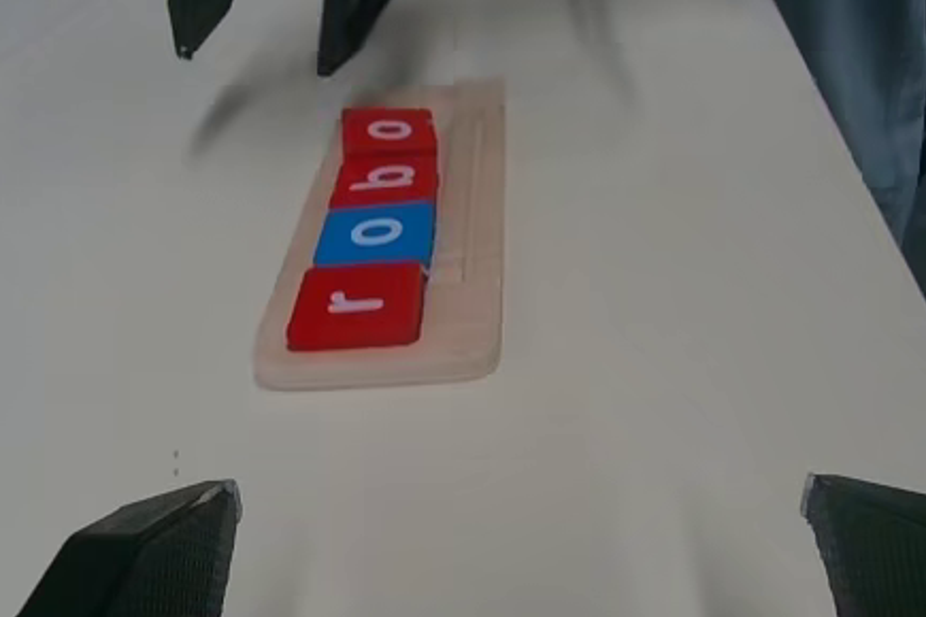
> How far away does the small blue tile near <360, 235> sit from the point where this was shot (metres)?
0.213 m
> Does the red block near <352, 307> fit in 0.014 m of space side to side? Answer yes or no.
No
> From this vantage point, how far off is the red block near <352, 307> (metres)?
0.191 m
